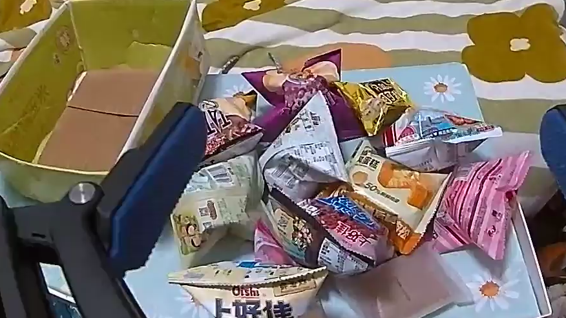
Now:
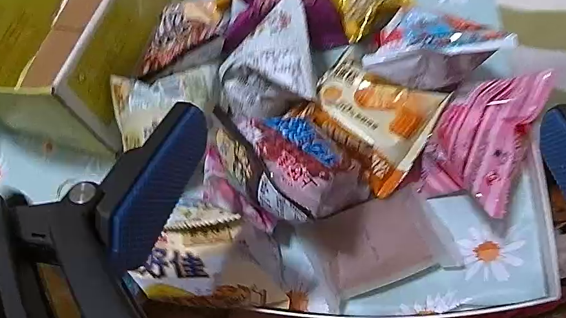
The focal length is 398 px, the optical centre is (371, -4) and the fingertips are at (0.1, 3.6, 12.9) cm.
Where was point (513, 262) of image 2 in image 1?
[511, 295]
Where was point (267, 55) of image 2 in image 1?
[306, 148]
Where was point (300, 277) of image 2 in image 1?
out of view
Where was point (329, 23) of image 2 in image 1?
[347, 120]
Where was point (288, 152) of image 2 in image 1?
[343, 221]
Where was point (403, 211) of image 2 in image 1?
[422, 264]
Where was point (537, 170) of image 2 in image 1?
[524, 225]
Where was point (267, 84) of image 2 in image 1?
[305, 170]
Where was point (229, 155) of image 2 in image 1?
[288, 227]
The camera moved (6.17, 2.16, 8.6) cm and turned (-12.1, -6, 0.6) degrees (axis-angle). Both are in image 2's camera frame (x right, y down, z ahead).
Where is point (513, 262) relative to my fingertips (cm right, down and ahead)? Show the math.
Same point in image 1: (511, 295)
Lens distortion: too large to triangulate
Depth by eye ≈ 23.1 cm
Right of the camera ≈ 10.4 cm
Down from the camera ≈ 19.7 cm
From the fingertips = (right, down, depth) - fingertips = (10.4, 19.7, 23.1) - (0.1, 3.6, 12.9) = (10.3, 16.1, 10.2) cm
Between the fingers? no
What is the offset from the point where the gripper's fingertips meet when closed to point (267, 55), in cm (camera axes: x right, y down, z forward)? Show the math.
Same point in image 1: (306, 148)
Lens distortion: small
Without the rotation = (306, 148) rotated by (12.1, 6, -0.6) degrees = (352, 57)
Disparity in x = 352 - 267 = 85 px
Pixels from centre = 352 - 371 = -19 px
Depth = (focal length × move right - pixels from centre × move ahead) / disparity = (398 × 6.17 - (-19) × 8.6) / 85 = (2455.66 - (-163.4)) / 85 = 2619.06 / 85 = 30.8 cm
Right of the camera ≈ -8.3 cm
Down from the camera ≈ 4.8 cm
From the fingertips = (right, down, depth) - fingertips = (-8.3, 4.8, 30.8) - (0.1, 3.6, 12.9) = (-8.4, 1.2, 17.9) cm
Between the fingers? no
